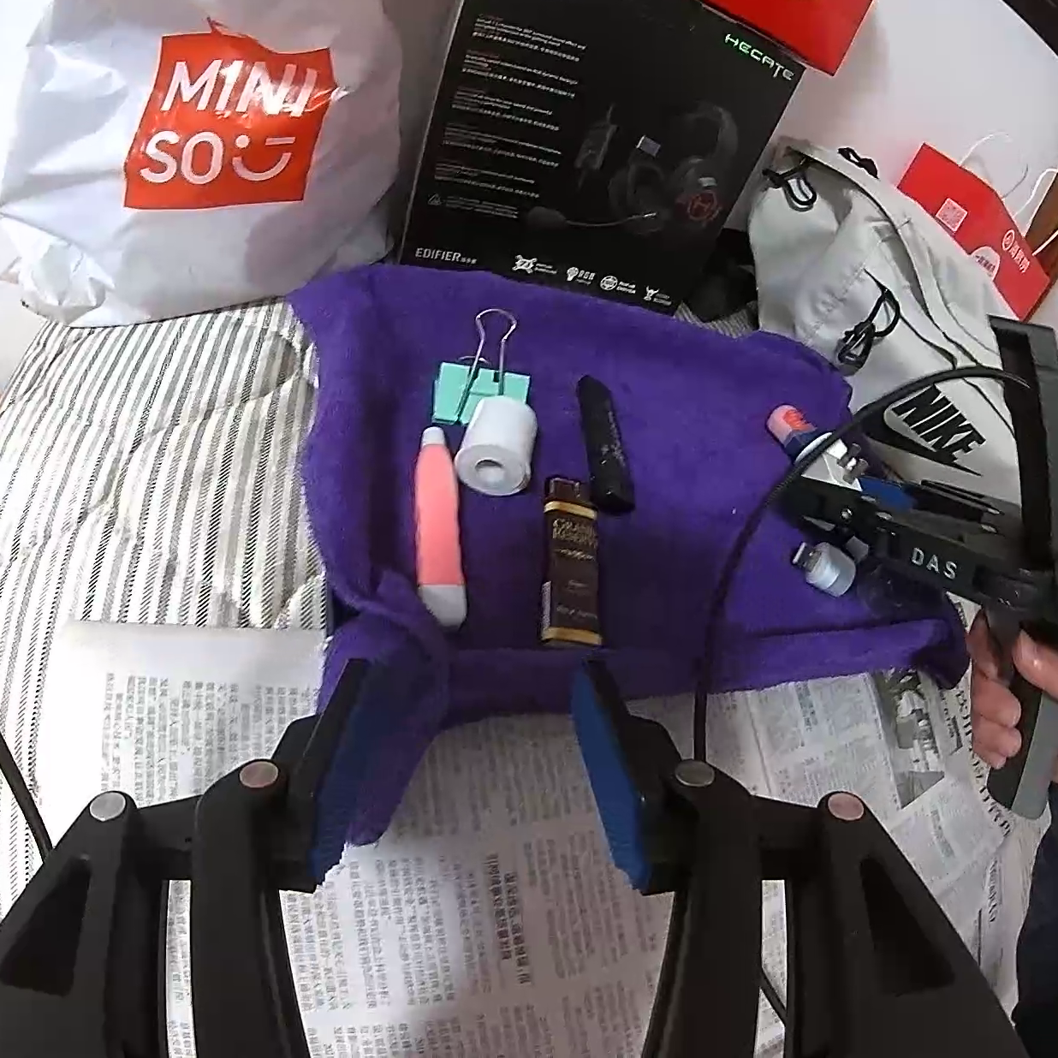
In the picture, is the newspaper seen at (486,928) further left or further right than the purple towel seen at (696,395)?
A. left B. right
A

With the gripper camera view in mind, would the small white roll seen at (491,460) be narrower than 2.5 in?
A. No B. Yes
B

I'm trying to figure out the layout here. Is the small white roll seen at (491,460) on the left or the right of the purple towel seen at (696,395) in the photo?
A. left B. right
A

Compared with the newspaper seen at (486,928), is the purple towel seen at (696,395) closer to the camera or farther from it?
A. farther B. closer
A

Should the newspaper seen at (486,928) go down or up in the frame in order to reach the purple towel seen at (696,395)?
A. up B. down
A

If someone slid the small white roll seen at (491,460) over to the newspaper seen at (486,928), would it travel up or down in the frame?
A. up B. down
B

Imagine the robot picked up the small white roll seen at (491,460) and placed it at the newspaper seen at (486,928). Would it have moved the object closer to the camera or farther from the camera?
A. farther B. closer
B

